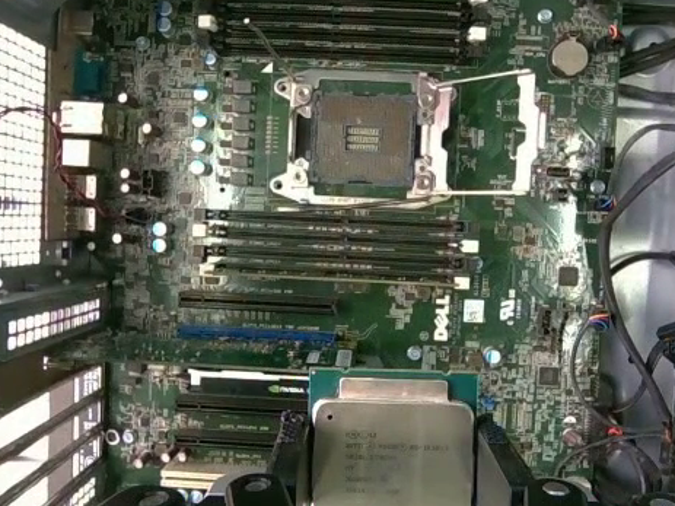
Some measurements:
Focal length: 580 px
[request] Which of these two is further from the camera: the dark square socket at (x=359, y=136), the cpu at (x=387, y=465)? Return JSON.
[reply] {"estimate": "dark square socket"}
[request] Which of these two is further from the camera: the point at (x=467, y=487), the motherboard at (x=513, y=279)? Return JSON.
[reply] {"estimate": "motherboard at (x=513, y=279)"}
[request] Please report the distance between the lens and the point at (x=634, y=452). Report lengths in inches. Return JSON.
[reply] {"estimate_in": 12.4}
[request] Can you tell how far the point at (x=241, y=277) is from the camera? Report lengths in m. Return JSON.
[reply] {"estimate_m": 0.337}
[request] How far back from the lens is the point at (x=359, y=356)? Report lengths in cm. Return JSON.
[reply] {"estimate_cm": 32.9}
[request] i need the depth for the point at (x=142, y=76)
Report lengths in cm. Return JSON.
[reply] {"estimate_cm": 33.7}
